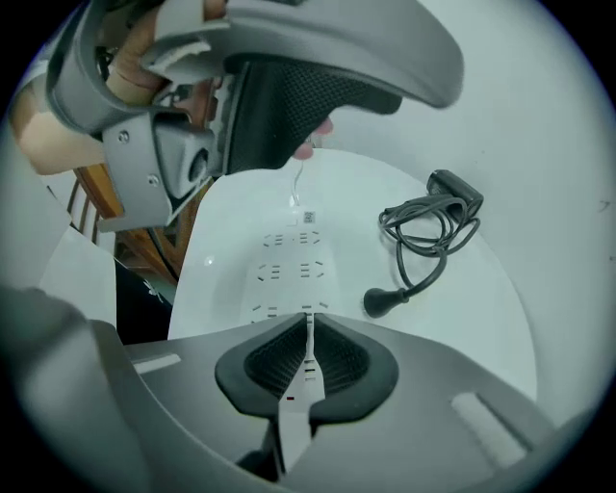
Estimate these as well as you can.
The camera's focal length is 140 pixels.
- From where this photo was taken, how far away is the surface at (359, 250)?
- 18.6 centimetres
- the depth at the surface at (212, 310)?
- 13.2 centimetres
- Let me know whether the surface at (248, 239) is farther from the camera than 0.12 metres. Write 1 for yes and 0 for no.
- 1
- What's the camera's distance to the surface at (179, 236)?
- 85.3 centimetres
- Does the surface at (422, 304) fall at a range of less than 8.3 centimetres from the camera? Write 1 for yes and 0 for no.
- 0
